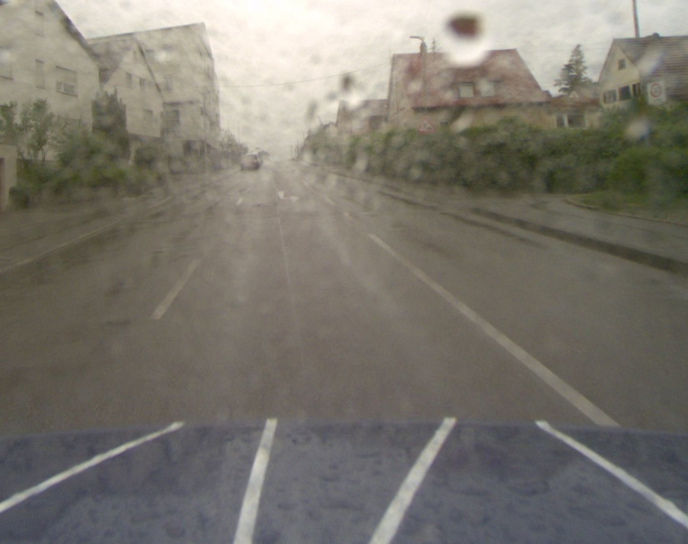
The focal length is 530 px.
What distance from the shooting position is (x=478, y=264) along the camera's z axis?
7955 mm

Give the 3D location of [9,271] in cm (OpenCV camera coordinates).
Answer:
(-560, 4, 832)

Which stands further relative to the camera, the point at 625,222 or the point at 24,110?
the point at 24,110

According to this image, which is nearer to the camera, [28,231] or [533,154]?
[28,231]

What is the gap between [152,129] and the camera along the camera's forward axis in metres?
43.3

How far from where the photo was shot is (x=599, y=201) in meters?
13.7

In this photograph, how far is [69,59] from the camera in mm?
25668

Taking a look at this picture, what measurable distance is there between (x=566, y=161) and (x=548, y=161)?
63cm

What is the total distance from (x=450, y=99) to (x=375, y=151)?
12.1 m

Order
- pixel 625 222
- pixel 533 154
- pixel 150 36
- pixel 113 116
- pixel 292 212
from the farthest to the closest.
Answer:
pixel 150 36, pixel 113 116, pixel 533 154, pixel 292 212, pixel 625 222

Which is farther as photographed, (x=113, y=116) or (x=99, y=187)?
(x=113, y=116)

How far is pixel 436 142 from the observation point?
69.9ft

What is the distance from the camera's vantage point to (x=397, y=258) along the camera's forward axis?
846 cm

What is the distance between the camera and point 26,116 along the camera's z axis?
799 inches

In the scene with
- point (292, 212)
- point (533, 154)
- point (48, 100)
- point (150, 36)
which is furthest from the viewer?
point (150, 36)

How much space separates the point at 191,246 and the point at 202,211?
20.9ft

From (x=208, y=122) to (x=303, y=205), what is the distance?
157 feet

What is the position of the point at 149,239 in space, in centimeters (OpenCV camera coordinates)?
(-433, -69, 1125)

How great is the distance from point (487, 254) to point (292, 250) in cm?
315

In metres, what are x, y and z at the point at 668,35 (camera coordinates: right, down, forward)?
(27.43, -20.40, 46.03)

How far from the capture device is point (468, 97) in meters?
40.3

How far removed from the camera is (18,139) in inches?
793

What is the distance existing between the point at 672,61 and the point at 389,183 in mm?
35070
